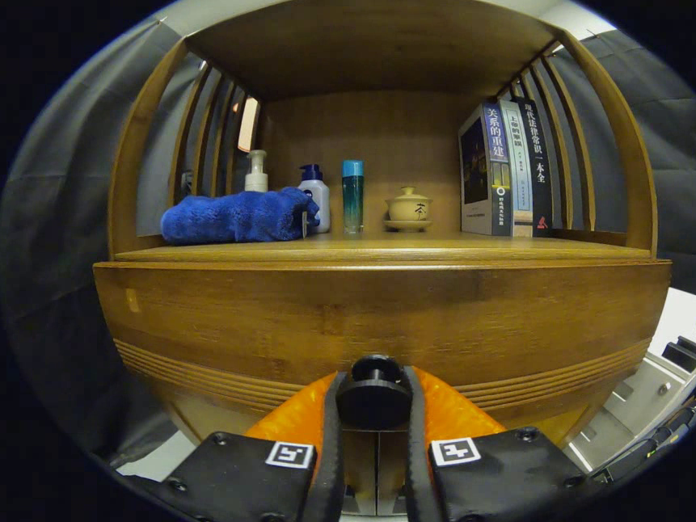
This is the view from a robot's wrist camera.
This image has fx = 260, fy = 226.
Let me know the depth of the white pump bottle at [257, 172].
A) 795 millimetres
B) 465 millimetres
B)
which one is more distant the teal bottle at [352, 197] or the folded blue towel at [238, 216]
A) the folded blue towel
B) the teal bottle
B)
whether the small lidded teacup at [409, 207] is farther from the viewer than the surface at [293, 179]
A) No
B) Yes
A)
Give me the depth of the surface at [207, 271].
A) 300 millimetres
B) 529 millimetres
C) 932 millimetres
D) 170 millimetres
D)
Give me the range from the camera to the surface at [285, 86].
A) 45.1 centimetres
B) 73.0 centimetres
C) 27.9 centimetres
A)
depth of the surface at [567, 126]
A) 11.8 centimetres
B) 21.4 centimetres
B)
